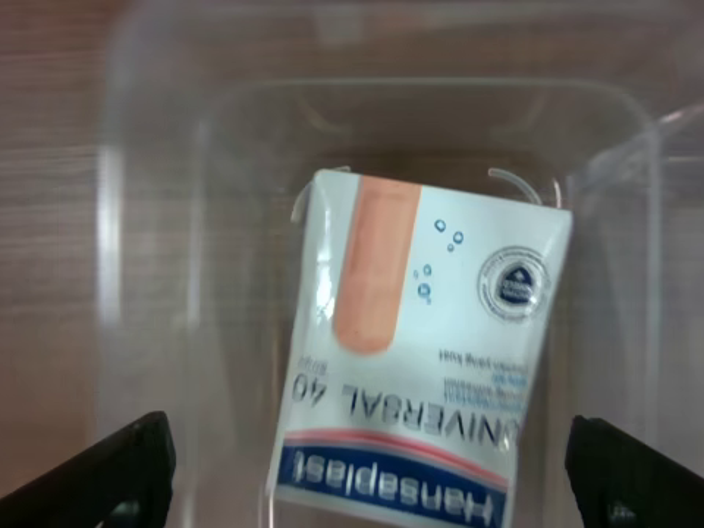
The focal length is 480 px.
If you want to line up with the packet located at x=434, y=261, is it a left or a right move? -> right
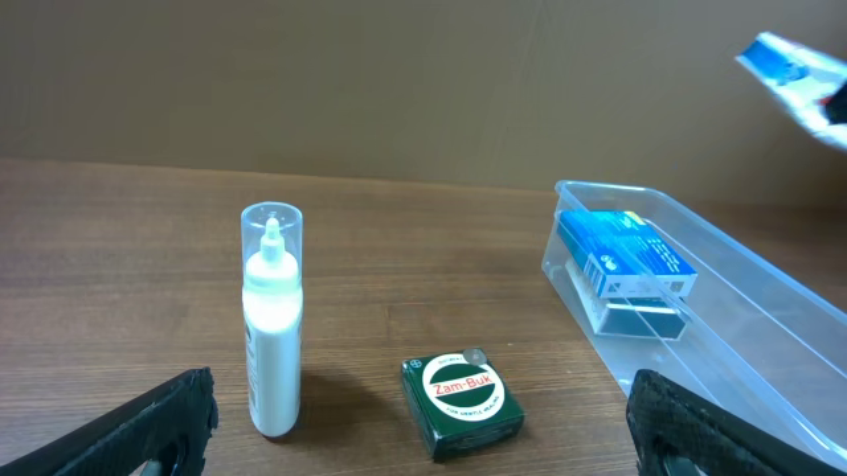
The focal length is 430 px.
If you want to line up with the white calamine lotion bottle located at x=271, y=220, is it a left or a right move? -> left
